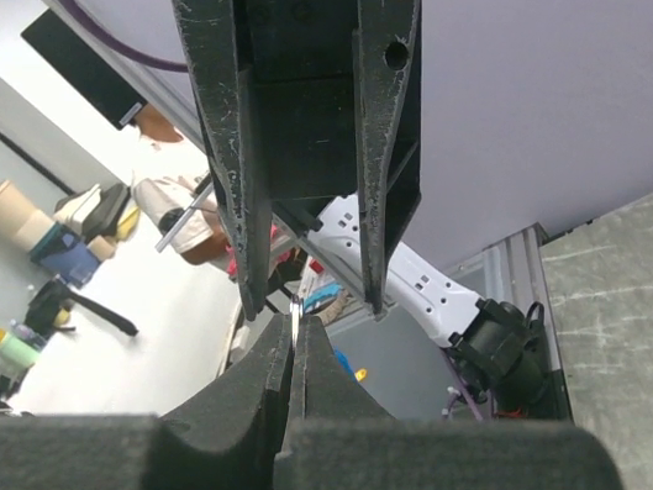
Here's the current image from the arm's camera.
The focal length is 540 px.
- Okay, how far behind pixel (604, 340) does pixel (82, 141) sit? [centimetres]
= 240.3
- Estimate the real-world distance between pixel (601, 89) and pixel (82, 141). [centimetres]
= 294.4
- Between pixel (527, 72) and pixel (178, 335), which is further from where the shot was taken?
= pixel (178, 335)
